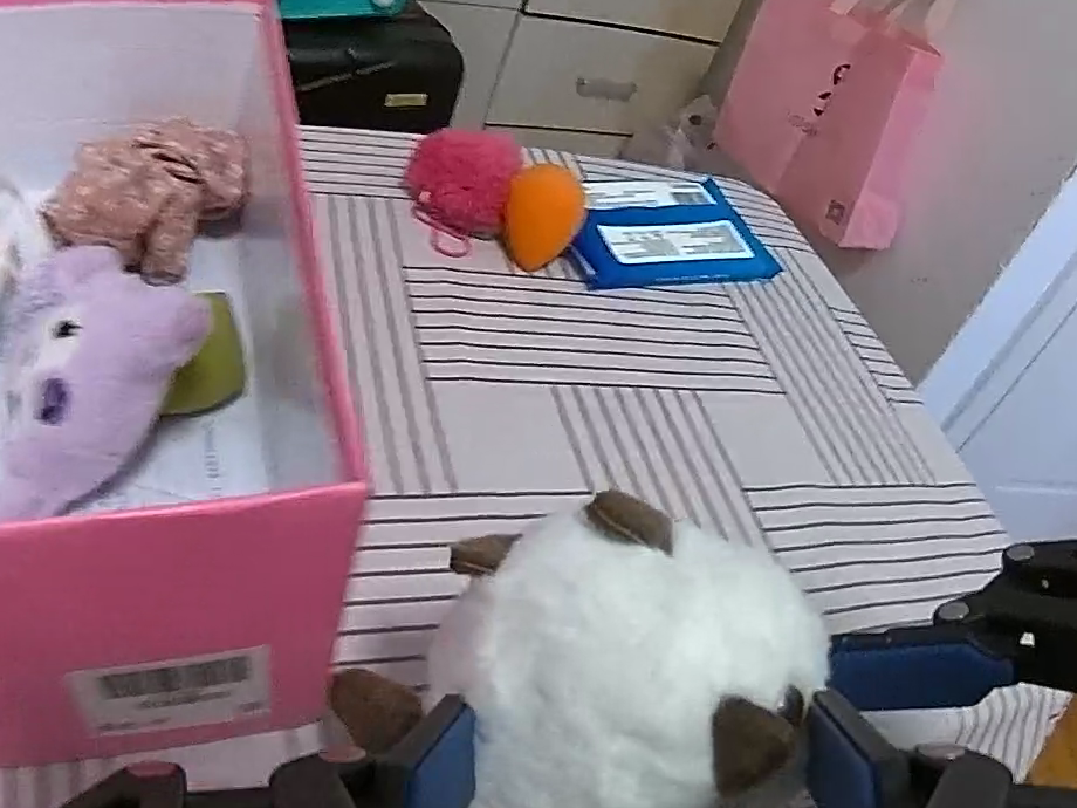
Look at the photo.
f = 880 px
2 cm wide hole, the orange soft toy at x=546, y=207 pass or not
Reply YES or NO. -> NO.
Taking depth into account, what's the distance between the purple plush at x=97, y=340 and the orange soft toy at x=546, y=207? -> 24.1 cm.
